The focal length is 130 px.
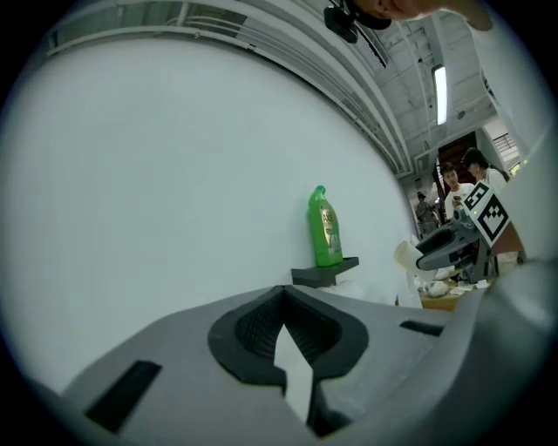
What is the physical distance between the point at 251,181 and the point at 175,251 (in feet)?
0.737

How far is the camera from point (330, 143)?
666mm

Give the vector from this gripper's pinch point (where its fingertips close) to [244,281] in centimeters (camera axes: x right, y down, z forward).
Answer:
(-8.0, 7.1, 13.4)

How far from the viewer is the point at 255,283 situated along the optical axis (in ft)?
0.836

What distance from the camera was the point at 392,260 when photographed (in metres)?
0.779

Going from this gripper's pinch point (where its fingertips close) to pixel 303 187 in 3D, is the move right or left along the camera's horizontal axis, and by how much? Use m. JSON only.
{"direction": "right", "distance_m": 0.068}

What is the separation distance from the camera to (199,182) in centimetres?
24.3

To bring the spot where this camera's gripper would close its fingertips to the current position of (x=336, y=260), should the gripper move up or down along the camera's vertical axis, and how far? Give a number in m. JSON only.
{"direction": "down", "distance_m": 0.056}

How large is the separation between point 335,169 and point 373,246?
17.85 inches

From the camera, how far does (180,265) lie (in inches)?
7.51

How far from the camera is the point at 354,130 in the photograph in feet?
4.128

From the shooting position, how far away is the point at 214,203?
25.2 centimetres

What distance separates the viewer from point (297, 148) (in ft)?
1.524

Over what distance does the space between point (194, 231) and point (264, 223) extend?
15.0 cm

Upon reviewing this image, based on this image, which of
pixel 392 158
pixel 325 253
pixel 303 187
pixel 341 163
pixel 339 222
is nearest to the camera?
pixel 325 253

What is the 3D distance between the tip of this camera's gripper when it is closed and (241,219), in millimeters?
197

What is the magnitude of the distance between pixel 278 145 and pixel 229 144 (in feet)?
0.560

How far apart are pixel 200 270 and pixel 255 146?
347 millimetres

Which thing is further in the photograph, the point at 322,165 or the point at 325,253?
the point at 322,165

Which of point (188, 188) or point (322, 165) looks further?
point (322, 165)

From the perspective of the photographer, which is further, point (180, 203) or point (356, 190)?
point (356, 190)

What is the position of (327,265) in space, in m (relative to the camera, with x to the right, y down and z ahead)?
(0.120, 0.117, 0.316)

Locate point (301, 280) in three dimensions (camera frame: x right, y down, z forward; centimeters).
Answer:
(5.1, 15.0, 30.6)

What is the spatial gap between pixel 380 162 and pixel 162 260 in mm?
2447

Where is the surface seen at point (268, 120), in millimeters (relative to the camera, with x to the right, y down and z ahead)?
(-47, -371, 420)

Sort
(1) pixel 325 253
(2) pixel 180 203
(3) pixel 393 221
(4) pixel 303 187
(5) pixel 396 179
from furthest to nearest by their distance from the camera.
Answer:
1. (5) pixel 396 179
2. (3) pixel 393 221
3. (4) pixel 303 187
4. (1) pixel 325 253
5. (2) pixel 180 203

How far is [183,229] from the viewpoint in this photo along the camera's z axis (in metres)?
0.208
